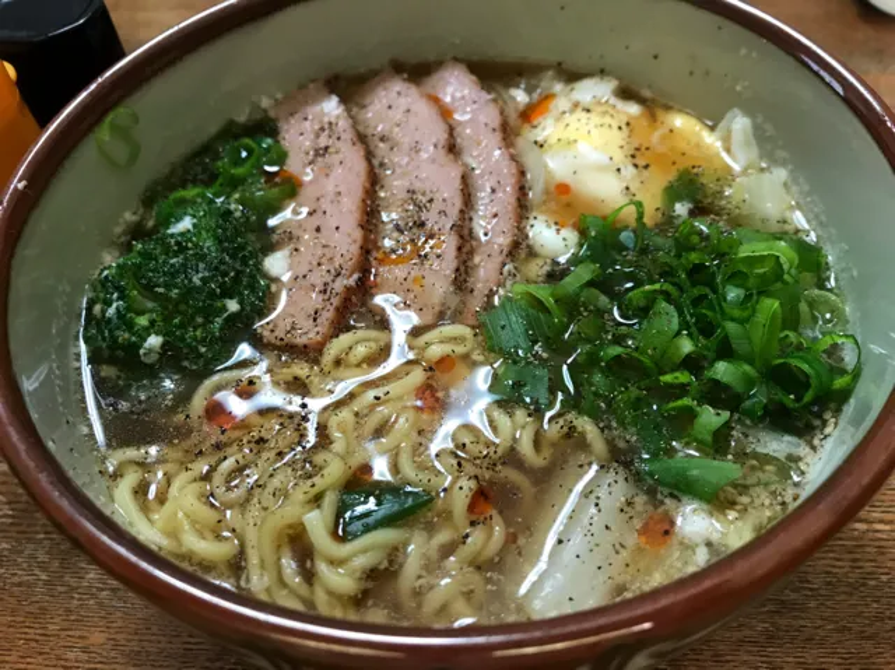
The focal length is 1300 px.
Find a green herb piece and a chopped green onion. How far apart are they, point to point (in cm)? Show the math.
Green herb piece: pixel (692, 476), depth ≈ 24.7 cm
Chopped green onion: pixel (376, 508), depth ≈ 24.6 cm
Gap in the image plane ≈ 6.0 cm
Depth gap = 24.7 - 24.6 = 0.1 cm
Straight-line distance = √(gap in the image plane² + depth gap²) = √(6.0² + 0.1²) = 6.0 cm
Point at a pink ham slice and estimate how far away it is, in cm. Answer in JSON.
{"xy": [319, 217], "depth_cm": 28.9}
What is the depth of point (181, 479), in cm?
25.2
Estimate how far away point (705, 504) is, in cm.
24.9
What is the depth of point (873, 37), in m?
0.34
